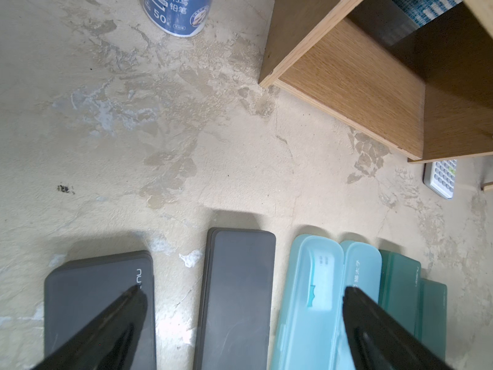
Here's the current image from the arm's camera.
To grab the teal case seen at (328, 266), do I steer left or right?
right
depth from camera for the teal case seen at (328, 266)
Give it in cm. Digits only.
25.5
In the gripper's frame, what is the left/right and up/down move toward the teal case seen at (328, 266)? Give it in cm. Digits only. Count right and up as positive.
10.1, -11.6
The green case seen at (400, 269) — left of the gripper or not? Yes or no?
no
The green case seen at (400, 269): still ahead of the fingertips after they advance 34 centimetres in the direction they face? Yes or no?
no
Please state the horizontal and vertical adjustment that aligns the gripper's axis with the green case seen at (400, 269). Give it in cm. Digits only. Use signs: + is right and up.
22.5, -15.6
